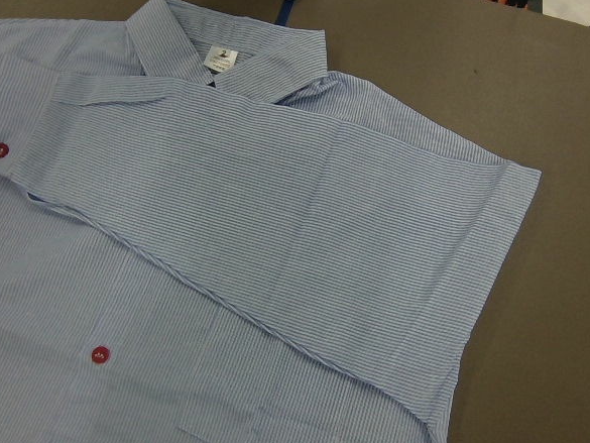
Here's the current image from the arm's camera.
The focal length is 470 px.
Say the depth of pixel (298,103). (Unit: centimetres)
41.8 cm
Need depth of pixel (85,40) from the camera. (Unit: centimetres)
43.5 cm
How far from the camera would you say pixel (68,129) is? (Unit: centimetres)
40.9 cm
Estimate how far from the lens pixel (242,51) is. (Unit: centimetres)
42.8 cm
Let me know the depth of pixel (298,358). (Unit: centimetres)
35.2 cm
